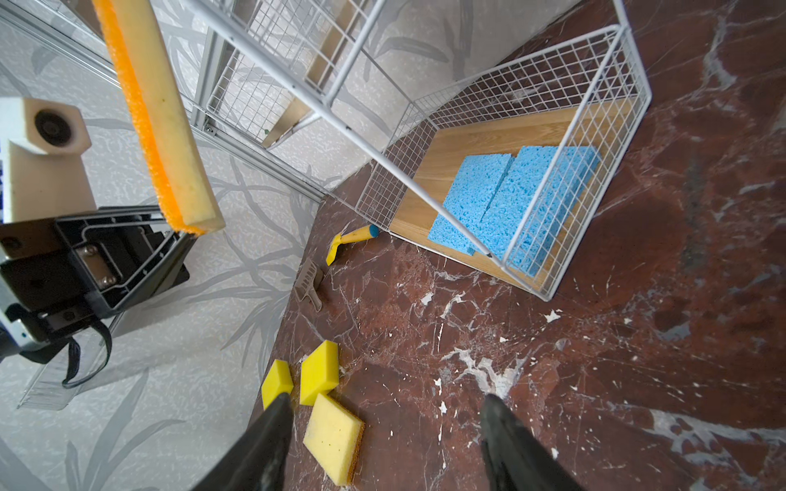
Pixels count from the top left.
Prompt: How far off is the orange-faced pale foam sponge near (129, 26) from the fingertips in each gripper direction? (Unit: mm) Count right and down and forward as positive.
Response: -116, -116, 99

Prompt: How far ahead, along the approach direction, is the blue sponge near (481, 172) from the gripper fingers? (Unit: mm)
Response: 287

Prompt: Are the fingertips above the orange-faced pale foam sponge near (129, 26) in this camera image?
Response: Nope

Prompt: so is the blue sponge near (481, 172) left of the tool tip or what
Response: Nope

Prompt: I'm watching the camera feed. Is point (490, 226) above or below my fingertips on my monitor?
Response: Above

